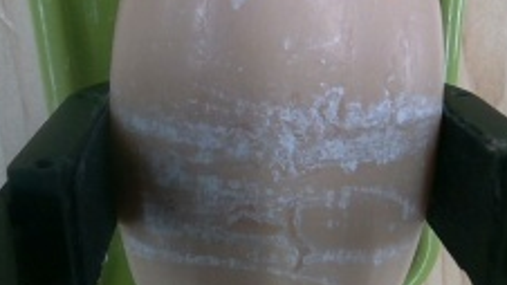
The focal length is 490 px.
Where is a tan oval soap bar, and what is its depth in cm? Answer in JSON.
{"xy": [277, 59], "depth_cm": 6.0}
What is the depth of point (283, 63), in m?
0.060
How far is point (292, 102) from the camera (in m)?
0.061
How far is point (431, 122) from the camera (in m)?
0.071
